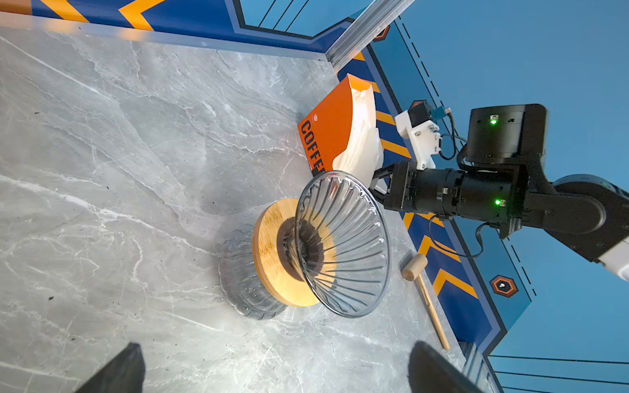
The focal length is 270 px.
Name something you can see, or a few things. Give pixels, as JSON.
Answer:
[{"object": "empty ribbed glass dripper", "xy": [342, 241]}]

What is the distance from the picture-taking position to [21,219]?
0.20m

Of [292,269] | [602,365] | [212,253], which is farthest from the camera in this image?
[602,365]

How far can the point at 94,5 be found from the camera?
304 millimetres

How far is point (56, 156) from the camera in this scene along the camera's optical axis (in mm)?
234

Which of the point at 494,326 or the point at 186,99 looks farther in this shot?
the point at 494,326

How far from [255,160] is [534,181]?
13.11 inches

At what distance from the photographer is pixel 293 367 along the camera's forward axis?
0.34 meters

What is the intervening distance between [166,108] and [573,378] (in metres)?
0.87

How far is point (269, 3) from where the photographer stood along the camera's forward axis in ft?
1.51

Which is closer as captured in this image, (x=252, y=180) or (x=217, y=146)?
(x=217, y=146)

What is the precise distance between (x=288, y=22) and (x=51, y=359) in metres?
0.57

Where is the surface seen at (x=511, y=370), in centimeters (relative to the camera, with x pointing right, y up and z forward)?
(43.0, -36.3, 66.8)

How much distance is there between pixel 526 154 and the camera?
0.33 meters

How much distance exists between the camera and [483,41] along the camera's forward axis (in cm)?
56.9

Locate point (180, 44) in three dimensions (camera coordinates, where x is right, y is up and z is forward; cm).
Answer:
(-19.8, 20.8, 38.2)

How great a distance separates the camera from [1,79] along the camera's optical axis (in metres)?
0.22

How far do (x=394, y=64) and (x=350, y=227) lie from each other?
1.696ft
